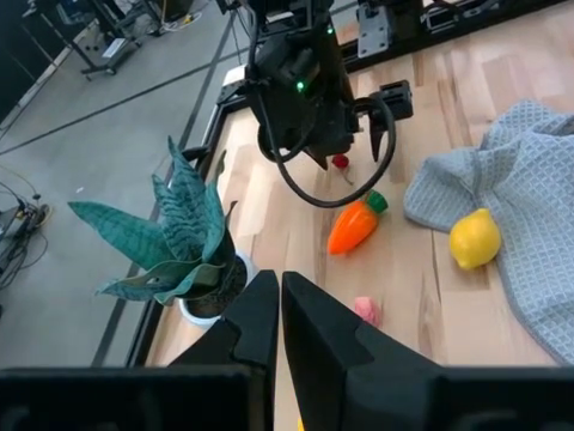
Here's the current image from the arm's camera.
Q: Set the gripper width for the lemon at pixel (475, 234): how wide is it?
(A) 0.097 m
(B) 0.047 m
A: B
